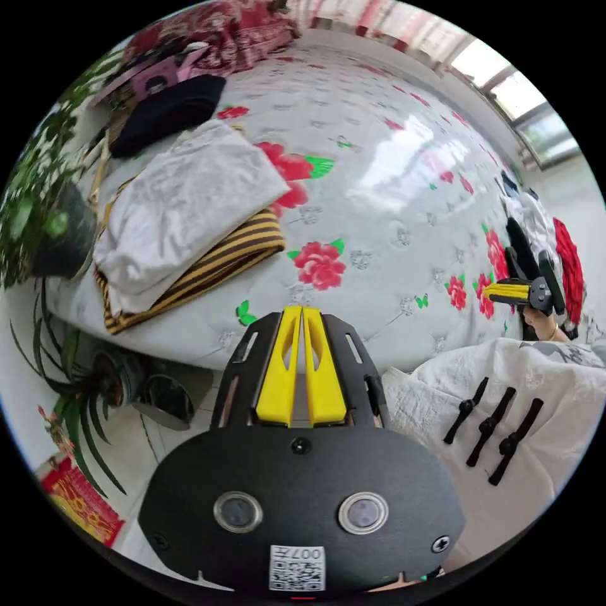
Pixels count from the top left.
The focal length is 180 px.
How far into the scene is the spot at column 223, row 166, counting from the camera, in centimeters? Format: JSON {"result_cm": 18.1}
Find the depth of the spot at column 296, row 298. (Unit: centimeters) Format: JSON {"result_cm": 23.6}
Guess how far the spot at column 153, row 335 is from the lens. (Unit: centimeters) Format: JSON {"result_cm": 20.7}
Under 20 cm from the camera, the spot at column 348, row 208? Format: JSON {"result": false}
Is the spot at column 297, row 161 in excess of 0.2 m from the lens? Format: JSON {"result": true}
